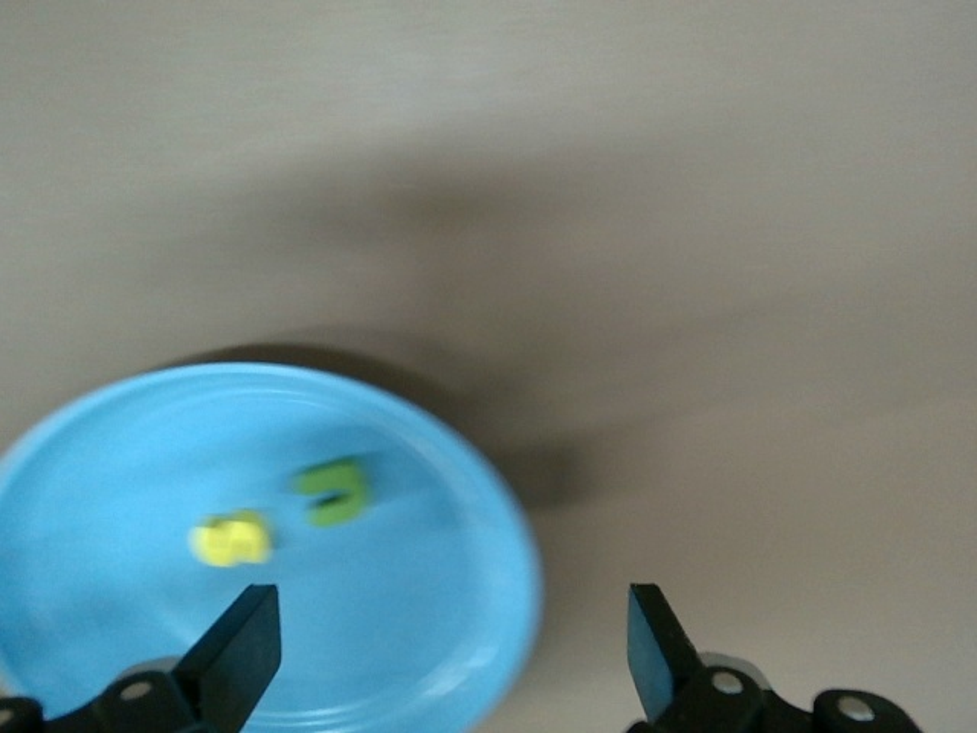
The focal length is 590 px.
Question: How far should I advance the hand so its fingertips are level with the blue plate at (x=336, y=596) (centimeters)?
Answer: 7.3 cm

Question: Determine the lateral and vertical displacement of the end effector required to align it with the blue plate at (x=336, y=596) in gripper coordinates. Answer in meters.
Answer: left by 0.054 m / down by 0.035 m

